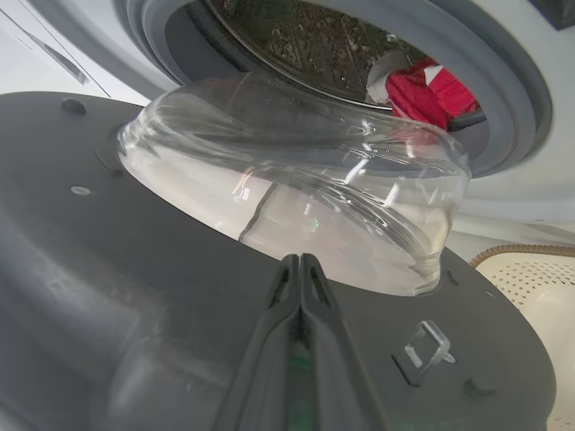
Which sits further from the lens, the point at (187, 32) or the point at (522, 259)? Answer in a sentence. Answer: The point at (522, 259) is further.
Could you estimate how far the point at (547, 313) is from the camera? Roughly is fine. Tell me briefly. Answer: Close to 435 millimetres.
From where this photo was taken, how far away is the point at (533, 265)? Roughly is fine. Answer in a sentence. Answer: It's 412 millimetres away.
